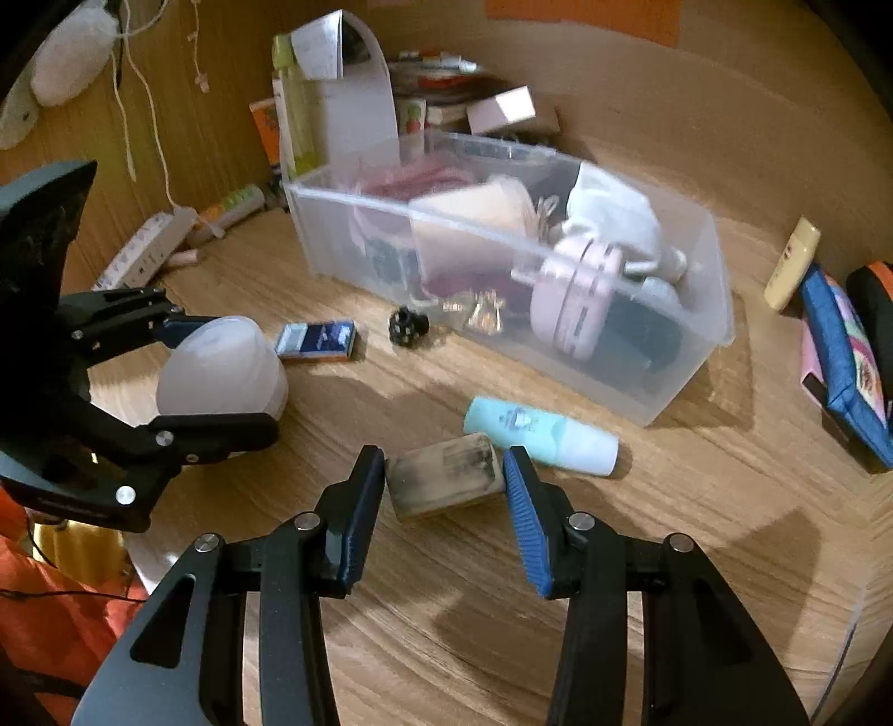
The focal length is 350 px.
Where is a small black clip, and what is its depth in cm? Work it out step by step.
Position in the image: (408, 324)
Opposite edges: (389, 320), (424, 335)
Apparent size = √((424 − 389)² + (335 − 320)²) = 38 px
True size ≈ 2.2 cm
Distance = focal length × true size ÷ apparent size = 350 × 2.2 ÷ 38 = 20.3 cm
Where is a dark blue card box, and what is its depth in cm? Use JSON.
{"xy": [318, 341], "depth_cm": 19.0}
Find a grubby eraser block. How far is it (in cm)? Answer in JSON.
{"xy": [444, 475], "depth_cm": 11.4}
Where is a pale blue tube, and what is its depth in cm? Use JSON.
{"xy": [539, 433], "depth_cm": 14.2}
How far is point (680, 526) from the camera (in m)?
0.120
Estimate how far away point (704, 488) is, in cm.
12.9
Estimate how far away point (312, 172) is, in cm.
19.3
